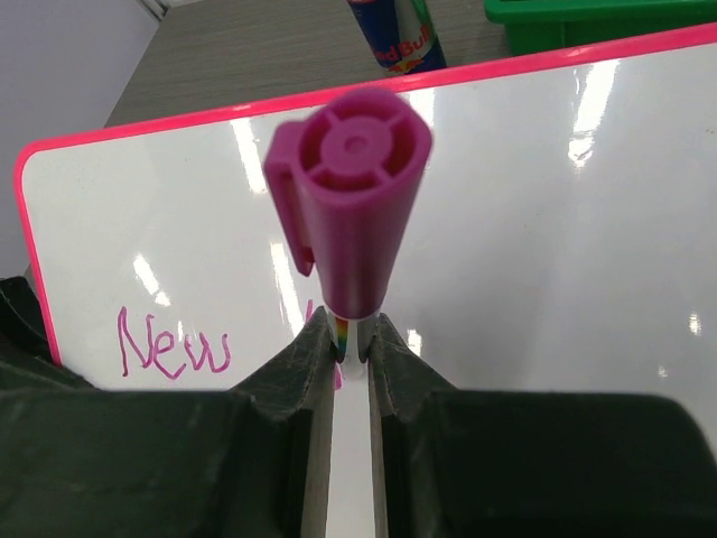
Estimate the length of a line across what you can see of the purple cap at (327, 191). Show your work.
Actual size ≈ 1.6 cm
Opposite edges: (265, 172), (407, 217)
Apparent size = √((407 − 265)² + (217 − 172)²) = 149 px
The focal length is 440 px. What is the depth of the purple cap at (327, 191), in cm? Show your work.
Distance from the camera = focal length × actual size ÷ apparent size = 440 × 1.6 ÷ 149 = 4.7 cm
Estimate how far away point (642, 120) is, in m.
0.14
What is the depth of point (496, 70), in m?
0.15
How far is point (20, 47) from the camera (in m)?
0.60
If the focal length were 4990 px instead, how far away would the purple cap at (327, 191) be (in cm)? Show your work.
Distance from the camera = focal length × actual size ÷ apparent size = 4990 × 1.6 ÷ 149 = 53.6 cm
